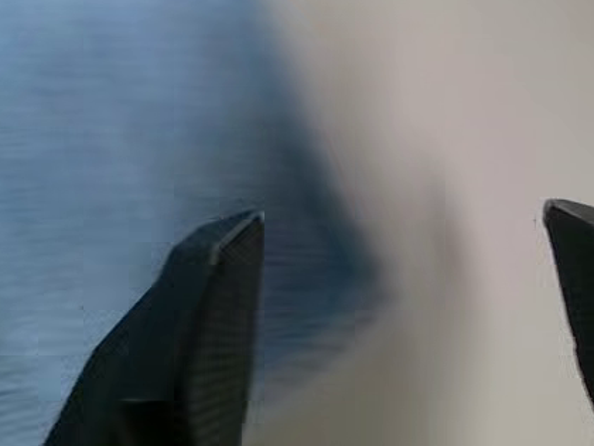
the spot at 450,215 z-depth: 0.17 m
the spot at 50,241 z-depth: 0.11 m
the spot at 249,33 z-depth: 0.14 m
